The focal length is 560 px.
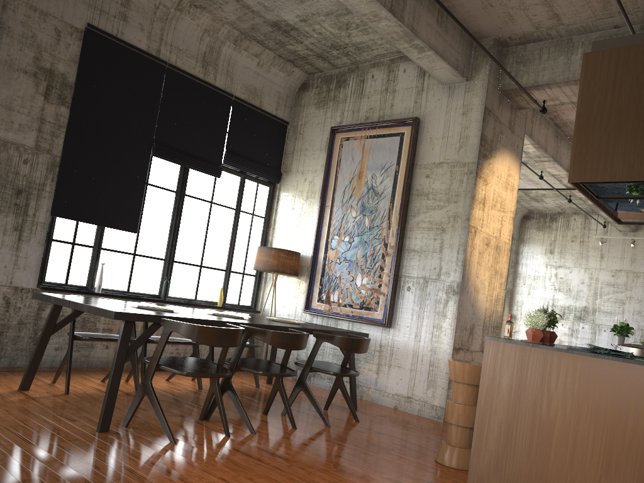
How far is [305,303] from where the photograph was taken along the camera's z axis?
29.4 feet

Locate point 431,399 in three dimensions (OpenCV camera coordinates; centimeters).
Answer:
(146, 188, 747)

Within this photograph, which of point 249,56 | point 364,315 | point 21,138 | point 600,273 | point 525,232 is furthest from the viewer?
point 525,232

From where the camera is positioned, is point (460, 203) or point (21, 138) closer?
point (21, 138)

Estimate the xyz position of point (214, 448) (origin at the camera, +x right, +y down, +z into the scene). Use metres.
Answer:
(-0.90, 1.57, 4.64)

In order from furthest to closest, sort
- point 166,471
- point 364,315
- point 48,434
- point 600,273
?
point 600,273 → point 364,315 → point 48,434 → point 166,471

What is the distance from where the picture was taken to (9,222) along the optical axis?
21.6 feet

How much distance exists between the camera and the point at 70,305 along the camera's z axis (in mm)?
5129

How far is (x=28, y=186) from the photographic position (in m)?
6.73

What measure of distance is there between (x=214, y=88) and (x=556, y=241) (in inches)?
511

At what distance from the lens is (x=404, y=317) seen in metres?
7.93

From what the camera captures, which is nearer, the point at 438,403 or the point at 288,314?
the point at 438,403

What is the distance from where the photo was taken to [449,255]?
25.0 feet

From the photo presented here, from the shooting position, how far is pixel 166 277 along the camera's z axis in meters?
8.27

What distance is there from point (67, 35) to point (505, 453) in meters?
6.81

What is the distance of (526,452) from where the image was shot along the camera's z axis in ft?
13.4

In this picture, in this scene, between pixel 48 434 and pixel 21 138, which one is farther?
pixel 21 138

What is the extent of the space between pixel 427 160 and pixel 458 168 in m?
0.53

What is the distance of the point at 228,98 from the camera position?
8.96m

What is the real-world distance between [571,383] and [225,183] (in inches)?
257

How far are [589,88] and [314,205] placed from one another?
5569 millimetres

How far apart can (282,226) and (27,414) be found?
5.64 meters

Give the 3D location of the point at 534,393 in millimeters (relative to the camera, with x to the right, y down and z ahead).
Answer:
(1561, 985, 4100)
